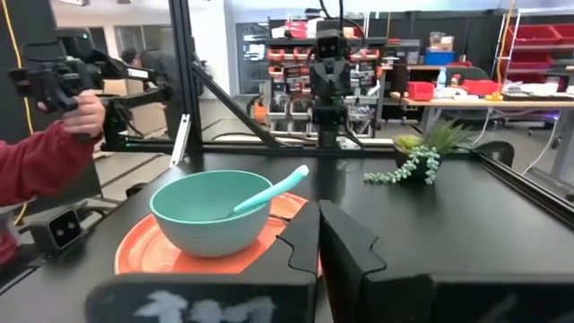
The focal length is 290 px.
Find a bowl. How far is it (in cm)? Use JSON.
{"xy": [192, 205], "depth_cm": 41.1}
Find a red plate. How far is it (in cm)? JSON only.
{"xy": [146, 254], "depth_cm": 36.0}
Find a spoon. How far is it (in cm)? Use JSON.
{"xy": [264, 196], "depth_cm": 33.1}
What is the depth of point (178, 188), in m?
0.40
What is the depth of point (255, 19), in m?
4.60
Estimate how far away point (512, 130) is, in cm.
378.4
